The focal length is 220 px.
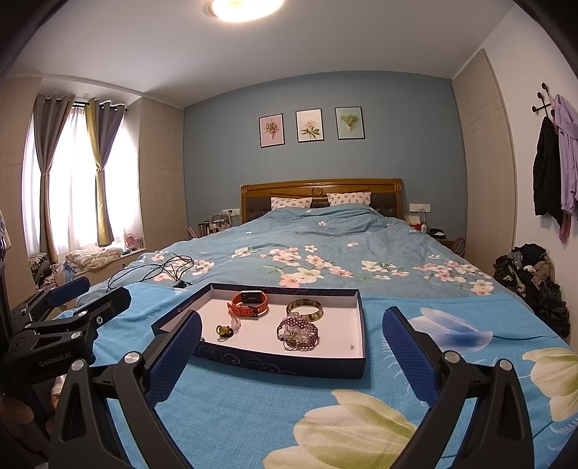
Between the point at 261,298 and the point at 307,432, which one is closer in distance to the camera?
the point at 307,432

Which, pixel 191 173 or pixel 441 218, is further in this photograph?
pixel 191 173

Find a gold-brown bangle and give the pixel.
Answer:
(304, 309)

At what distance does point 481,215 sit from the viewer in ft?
5.466

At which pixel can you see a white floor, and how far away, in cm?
(347,331), 30.1 cm

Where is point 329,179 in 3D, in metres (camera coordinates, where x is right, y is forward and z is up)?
(0.440, 2.366, 0.604)

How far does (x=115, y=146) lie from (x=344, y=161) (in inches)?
107.97

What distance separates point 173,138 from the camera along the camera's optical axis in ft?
8.478

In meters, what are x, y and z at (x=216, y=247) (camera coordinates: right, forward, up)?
(-0.428, 1.264, -0.072)

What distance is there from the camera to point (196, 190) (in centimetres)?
285.9

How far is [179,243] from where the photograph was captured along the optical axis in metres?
1.368

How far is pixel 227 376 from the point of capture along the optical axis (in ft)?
0.717

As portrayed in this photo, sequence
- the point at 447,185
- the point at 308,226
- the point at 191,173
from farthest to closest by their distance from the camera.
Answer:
1. the point at 191,173
2. the point at 447,185
3. the point at 308,226

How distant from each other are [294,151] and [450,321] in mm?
2419

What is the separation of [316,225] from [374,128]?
1372 mm

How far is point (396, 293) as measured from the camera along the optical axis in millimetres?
561

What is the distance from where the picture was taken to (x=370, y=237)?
1.305 m

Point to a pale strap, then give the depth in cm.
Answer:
(235, 323), 32.7 cm

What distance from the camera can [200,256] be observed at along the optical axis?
3.808ft

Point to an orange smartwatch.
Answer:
(249, 302)

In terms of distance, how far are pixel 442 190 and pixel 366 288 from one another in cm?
218.7
